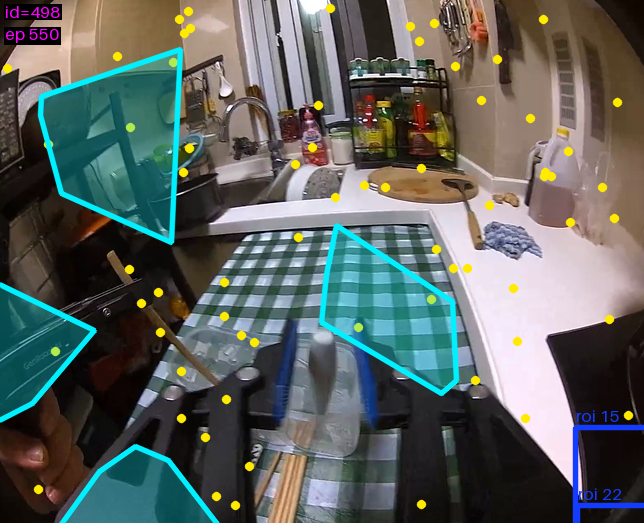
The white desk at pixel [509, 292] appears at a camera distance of 30 centimetres.
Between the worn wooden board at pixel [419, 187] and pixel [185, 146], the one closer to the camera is the worn wooden board at pixel [419, 187].
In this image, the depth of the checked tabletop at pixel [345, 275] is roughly 47 centimetres.
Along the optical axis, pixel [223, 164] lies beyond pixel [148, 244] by 48 centimetres.
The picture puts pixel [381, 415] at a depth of 6 centimetres.
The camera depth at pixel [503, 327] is 25 centimetres.
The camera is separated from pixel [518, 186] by 54 centimetres.
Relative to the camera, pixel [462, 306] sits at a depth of 33 centimetres.
